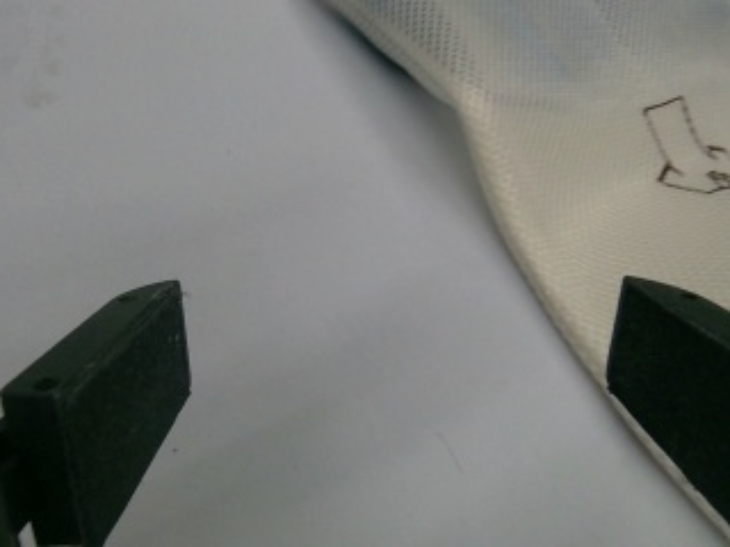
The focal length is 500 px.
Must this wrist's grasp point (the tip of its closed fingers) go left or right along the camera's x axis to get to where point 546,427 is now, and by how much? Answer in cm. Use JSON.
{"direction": "right", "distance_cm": 5.5}

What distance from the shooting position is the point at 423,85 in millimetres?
244

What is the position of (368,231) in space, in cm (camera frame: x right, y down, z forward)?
(0.1, -1.7, 20.0)

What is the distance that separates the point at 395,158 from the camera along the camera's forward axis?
229 mm

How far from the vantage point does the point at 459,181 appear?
22.8 centimetres

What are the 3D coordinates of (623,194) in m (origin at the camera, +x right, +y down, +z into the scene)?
(0.125, -0.038, 0.244)

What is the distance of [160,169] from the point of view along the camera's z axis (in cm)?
19.8

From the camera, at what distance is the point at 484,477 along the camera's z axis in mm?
152

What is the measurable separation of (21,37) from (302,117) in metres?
0.140

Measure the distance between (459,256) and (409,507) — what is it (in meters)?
0.099

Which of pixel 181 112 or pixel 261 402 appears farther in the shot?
pixel 181 112

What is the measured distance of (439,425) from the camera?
0.520 feet

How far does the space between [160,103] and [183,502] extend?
0.171 meters

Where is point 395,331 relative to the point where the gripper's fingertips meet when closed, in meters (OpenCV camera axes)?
(0.005, 0.013, 0.061)

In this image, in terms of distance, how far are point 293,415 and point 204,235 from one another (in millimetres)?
77

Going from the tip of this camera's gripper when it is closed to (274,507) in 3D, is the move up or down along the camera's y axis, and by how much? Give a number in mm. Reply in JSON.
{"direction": "down", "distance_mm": 57}

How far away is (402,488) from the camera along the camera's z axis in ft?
0.475

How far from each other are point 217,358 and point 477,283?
0.102 metres

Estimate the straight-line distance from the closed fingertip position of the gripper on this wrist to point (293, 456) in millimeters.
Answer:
61

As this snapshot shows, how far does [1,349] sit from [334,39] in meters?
0.224

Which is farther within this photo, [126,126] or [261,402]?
[126,126]

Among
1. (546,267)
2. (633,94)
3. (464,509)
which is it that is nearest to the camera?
(464,509)

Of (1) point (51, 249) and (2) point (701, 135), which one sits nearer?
(1) point (51, 249)

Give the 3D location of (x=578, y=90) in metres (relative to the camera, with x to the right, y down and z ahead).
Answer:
(0.111, -0.096, 0.261)

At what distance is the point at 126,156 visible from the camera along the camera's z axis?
0.653 ft

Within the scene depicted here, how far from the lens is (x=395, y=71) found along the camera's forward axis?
0.270m

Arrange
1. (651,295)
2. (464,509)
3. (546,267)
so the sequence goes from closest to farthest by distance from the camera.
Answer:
(651,295)
(464,509)
(546,267)
